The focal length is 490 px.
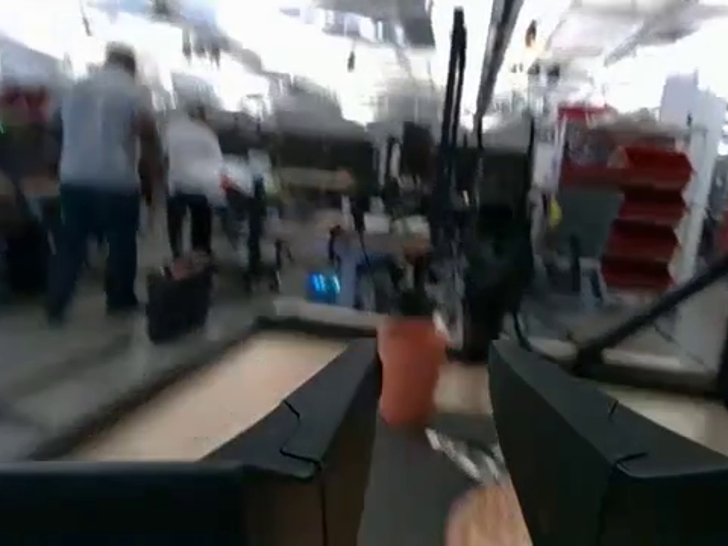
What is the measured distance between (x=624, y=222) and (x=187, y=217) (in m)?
4.106

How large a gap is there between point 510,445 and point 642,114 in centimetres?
550.6

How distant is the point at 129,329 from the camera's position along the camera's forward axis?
3.545 metres

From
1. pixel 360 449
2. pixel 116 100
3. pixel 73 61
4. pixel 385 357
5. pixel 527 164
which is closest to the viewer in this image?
pixel 360 449

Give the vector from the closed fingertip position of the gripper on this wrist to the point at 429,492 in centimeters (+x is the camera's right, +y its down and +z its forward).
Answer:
(4.3, 17.7, 32.6)

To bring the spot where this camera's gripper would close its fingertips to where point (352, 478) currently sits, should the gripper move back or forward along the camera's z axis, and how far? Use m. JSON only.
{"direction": "back", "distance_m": 0.042}

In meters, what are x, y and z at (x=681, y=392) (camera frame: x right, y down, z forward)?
(0.480, 0.180, 0.708)

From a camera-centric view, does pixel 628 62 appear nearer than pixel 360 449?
No

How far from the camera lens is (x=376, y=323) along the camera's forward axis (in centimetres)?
88.0

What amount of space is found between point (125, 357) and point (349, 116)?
2.710 meters

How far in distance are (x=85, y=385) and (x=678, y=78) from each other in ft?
17.892

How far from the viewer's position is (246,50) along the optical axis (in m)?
4.390

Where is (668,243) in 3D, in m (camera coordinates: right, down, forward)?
(3.025, -0.294, 4.691)

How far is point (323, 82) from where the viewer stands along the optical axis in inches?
174.25

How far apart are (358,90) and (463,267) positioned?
4127 mm

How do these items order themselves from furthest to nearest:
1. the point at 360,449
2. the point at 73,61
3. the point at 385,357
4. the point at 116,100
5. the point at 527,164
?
the point at 73,61 > the point at 116,100 > the point at 527,164 > the point at 385,357 > the point at 360,449

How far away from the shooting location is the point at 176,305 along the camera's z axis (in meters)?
3.431

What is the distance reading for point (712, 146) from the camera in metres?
4.522

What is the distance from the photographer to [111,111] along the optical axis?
3.167 m

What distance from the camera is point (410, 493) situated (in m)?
0.431

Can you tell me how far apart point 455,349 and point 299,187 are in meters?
3.752

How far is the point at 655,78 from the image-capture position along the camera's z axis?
15.039 feet

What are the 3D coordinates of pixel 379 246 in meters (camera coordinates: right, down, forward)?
(0.094, -0.150, 2.797)

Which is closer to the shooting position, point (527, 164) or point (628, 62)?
point (527, 164)

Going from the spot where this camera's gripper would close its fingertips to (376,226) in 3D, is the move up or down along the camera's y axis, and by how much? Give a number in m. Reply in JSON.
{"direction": "up", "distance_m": 0.296}

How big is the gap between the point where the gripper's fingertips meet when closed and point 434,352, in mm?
418

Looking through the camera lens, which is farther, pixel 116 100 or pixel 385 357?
pixel 116 100
